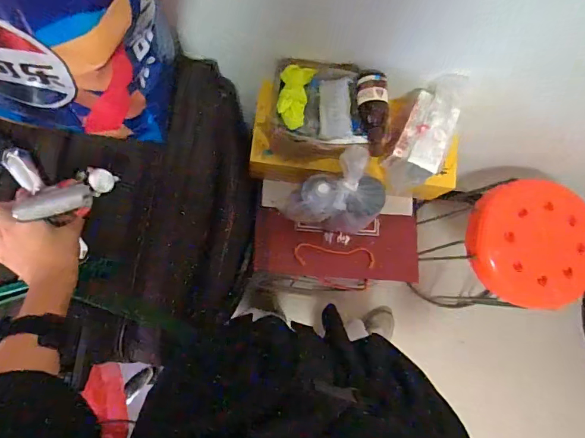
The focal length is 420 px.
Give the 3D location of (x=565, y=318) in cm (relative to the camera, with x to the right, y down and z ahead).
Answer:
(82.7, 30.2, 130.7)

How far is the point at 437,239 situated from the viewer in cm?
131.3

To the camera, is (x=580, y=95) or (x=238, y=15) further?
(x=580, y=95)

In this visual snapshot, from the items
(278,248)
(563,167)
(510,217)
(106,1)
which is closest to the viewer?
(106,1)

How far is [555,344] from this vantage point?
1343 millimetres

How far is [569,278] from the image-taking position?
97.4cm

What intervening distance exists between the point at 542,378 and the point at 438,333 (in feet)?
1.162

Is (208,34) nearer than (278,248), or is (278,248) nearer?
(208,34)

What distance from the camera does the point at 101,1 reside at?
0.313m

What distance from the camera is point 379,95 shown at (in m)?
0.633

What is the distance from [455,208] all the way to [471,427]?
32.66 inches

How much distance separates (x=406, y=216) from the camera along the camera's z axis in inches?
33.19

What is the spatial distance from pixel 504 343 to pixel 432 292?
0.952 feet

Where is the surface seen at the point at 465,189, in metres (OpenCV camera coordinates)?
(0.504, -0.087, 1.248)

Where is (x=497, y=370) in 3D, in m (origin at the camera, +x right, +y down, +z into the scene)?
(0.695, 0.513, 1.457)

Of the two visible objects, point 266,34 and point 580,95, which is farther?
point 580,95

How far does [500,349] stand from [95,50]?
4.874 ft

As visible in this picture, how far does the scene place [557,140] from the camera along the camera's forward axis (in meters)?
1.098

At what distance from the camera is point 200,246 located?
658mm

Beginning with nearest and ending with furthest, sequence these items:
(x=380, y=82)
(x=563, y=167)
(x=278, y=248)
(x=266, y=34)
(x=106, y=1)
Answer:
(x=106, y=1) < (x=380, y=82) < (x=266, y=34) < (x=278, y=248) < (x=563, y=167)

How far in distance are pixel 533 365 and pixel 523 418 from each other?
8.55 inches

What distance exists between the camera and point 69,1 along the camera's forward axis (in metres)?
0.308

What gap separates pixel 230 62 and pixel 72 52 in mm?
394
